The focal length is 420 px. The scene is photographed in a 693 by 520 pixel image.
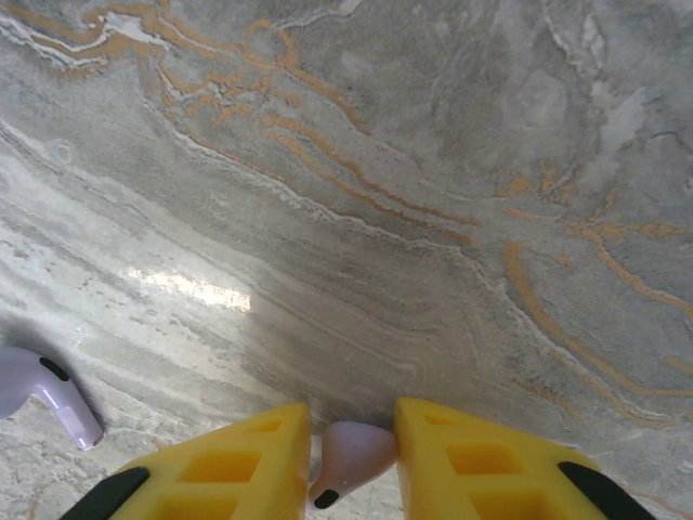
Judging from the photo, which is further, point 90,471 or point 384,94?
point 90,471

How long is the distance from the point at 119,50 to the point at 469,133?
6.3 centimetres

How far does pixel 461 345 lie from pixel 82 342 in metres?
0.084

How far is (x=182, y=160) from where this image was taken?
0.079 m

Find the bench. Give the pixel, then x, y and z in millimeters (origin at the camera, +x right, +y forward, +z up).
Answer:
(455,163), at (19, 74, 17)

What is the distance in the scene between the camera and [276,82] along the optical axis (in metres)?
0.073

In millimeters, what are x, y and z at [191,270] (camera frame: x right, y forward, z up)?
(-32, 86, -2)

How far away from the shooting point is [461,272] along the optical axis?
0.265ft

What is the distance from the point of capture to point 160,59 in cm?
7.4

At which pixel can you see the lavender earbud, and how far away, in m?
[49, 399], 0.095 m

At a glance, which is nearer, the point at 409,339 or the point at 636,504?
the point at 636,504

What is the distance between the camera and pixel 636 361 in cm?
8.3

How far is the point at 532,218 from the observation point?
0.076 meters

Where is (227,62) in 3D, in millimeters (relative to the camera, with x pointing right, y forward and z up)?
(-21, 73, 34)

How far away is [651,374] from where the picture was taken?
8.3 centimetres

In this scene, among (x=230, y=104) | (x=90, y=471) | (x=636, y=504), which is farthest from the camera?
(x=90, y=471)

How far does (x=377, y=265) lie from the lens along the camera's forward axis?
0.082m

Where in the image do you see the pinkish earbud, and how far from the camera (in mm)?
[352, 453], 88 mm

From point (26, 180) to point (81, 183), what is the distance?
0.039 feet

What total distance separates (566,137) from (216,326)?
7.6 centimetres
